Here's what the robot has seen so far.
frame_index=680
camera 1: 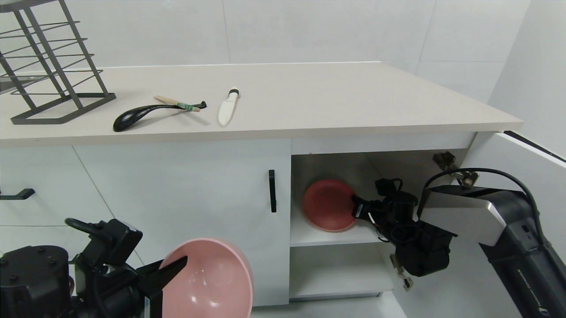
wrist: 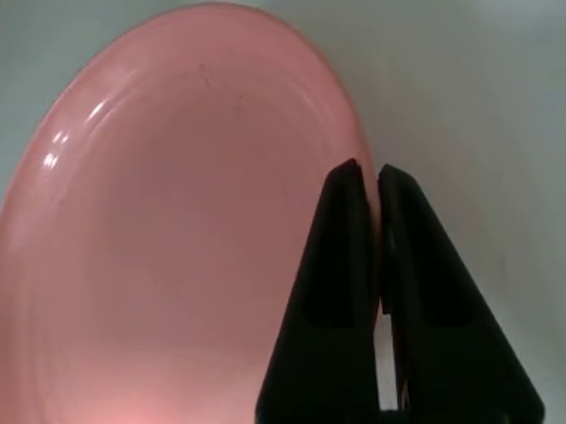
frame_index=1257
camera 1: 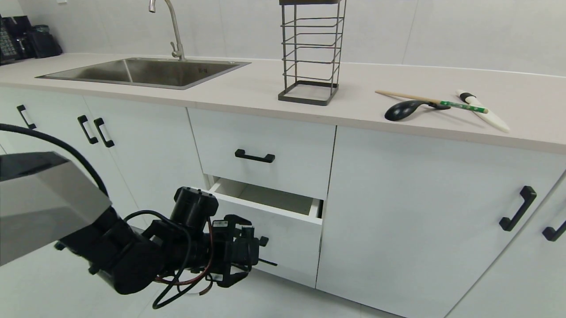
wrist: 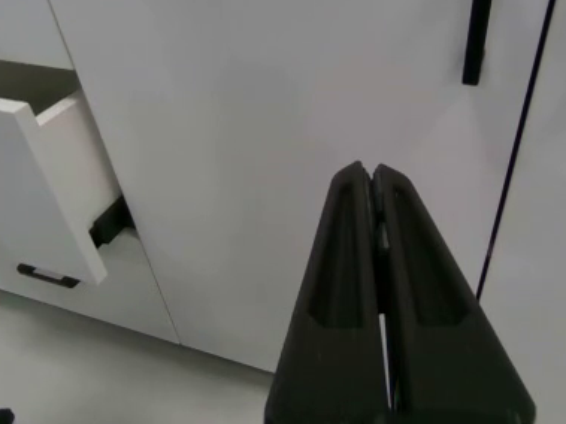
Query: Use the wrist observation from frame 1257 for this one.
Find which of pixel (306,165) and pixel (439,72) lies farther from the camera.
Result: pixel (306,165)
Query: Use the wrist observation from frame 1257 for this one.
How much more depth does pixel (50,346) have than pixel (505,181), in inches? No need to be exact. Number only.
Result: 21
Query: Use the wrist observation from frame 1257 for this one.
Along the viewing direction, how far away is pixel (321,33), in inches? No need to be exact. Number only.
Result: 13
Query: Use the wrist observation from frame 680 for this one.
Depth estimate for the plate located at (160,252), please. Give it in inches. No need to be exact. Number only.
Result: 7
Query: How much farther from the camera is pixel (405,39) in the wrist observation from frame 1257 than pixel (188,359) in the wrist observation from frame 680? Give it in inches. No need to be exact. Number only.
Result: 6
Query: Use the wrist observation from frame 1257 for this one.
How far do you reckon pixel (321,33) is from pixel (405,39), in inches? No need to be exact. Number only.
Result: 2
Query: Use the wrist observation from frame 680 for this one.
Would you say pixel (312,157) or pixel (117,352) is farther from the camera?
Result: pixel (117,352)
